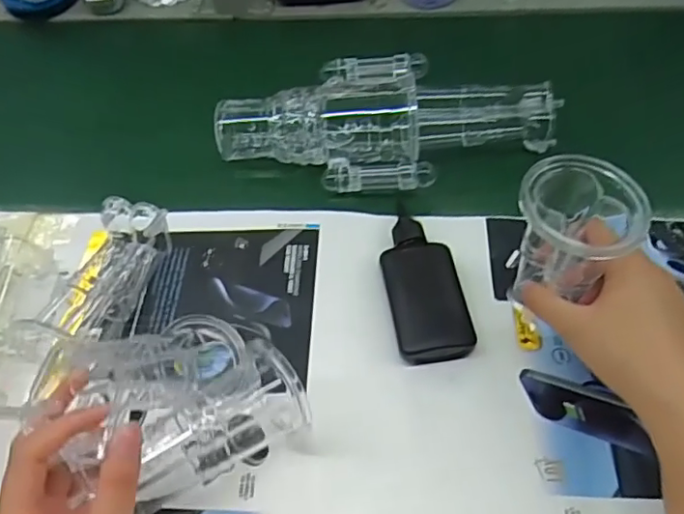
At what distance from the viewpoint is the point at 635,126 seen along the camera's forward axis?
4.886 feet

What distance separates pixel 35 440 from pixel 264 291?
7.97 inches

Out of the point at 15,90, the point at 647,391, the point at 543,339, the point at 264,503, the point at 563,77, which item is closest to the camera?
the point at 647,391

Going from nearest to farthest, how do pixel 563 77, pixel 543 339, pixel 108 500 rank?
1. pixel 108 500
2. pixel 543 339
3. pixel 563 77

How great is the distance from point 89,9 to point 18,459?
58.5cm

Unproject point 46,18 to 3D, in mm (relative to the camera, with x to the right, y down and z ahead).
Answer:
(-360, -291, 707)

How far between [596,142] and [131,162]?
129.7cm

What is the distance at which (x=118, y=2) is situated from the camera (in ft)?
2.257

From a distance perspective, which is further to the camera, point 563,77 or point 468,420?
point 563,77

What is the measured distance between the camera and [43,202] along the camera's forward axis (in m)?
0.666

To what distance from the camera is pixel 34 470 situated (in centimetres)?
28.1

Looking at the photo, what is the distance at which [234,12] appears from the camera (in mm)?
680

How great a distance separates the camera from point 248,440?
388mm

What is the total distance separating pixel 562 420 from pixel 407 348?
0.114 m

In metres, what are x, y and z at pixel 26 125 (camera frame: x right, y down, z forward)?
(-0.397, -0.166, 0.728)

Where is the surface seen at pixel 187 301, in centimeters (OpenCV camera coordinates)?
(-12.0, 3.5, 45.1)

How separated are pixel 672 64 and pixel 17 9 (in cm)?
134.1

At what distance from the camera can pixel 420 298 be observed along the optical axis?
1.419 feet

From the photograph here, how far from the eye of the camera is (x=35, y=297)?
0.457m

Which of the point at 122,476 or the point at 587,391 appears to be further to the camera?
the point at 587,391

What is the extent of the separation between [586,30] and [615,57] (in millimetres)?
97

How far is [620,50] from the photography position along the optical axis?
140.0 centimetres

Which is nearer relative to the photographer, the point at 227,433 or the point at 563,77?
the point at 227,433
